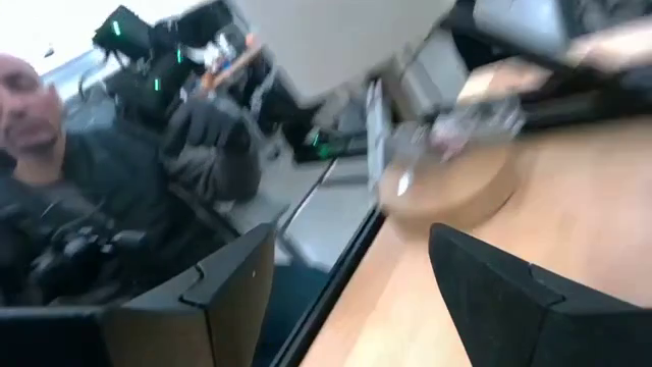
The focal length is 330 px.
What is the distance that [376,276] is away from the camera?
0.328 m

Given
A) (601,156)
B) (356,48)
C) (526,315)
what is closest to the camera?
(526,315)

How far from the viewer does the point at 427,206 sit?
30.9 centimetres

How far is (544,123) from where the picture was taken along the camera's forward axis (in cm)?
33.5

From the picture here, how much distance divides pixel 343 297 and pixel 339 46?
23.5cm

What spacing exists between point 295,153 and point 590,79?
461 millimetres

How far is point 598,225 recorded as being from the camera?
239 mm

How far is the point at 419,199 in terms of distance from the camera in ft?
1.062

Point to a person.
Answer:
(61,173)

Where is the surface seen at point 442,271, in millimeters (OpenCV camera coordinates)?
(34, 26, 96)

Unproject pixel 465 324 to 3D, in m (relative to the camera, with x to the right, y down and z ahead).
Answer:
(0.036, 0.037, 0.085)

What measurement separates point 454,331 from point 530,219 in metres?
0.115

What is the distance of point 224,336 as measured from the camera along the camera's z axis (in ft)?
0.216

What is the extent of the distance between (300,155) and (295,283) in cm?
30.7

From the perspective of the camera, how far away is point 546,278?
0.226ft

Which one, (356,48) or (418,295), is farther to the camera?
(418,295)

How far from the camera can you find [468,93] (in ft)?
1.640

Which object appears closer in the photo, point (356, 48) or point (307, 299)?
point (356, 48)
